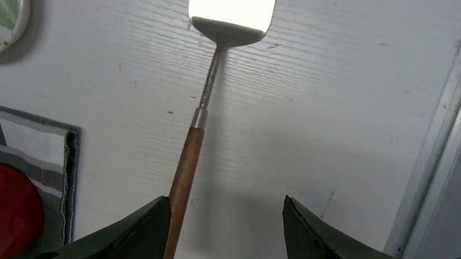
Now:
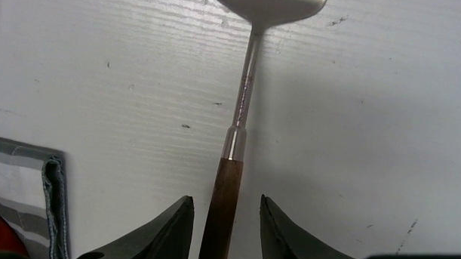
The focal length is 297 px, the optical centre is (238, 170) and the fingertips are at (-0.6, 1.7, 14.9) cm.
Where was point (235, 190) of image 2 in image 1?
[197, 147]
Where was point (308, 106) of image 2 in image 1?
[254, 100]
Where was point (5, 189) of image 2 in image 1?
[35, 150]
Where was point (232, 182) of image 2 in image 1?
[195, 142]
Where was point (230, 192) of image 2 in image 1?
[193, 149]
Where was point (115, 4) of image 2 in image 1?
[128, 27]
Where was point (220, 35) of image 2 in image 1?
[197, 51]
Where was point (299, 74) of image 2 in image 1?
[248, 79]
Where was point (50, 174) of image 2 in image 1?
[69, 142]
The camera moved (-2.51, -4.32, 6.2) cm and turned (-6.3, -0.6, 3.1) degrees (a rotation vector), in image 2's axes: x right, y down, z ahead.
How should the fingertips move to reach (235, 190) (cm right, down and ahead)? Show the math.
Same point in image 1: (197, 147)
Lens distortion: small
Corrected for the turn = (197, 147) rotated by (6.3, 0.6, -3.1) degrees = (198, 116)
Disparity in y = 116 - 190 = -74 px
Pixels from centre = 116 - 170 = -54 px
Depth = (focal length * move down - pixels from centre * move ahead) / disparity = (297 * (-4.32) - (-54) * 6.2) / (-74) = (-1283.04 - (-334.8)) / (-74) = -948.24 / (-74) = 12.8 cm
Right of the camera = (x - centre x) * depth / focal length = (235 - 238) * 12.8 / 297 = -0.1 cm
Down from the camera = (y - centre y) * depth / focal length = (190 - 170) * 12.8 / 297 = 0.9 cm
From the fingertips = (right, down, depth) - fingertips = (-0.1, 0.9, 12.8) - (-0.6, 1.7, 14.9) = (0.5, -0.8, -2.1) cm
Between the fingers? no
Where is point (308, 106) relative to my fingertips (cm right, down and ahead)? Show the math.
Same point in image 1: (254, 100)
Lens distortion: small
Corrected for the turn = (254, 100) rotated by (6.3, 0.6, -3.1) degrees = (253, 64)
Disparity in x = 253 - 308 = -55 px
Pixels from centre = 253 - 238 = 15 px
Depth = (focal length * move right - pixels from centre * move ahead) / disparity = (297 * (-2.51) - 15 * 6.2) / (-55) = (-745.47 - 93) / (-55) = -838.47 / (-55) = 15.2 cm
Right of the camera = (x - centre x) * depth / focal length = (308 - 238) * 15.2 / 297 = 3.6 cm
Down from the camera = (y - centre y) * depth / focal length = (106 - 170) * 15.2 / 297 = -3.3 cm
From the fingertips = (right, down, depth) - fingertips = (3.6, -3.3, 15.2) - (-0.6, 1.7, 14.9) = (4.2, -5.0, 0.3) cm
Between the fingers? no
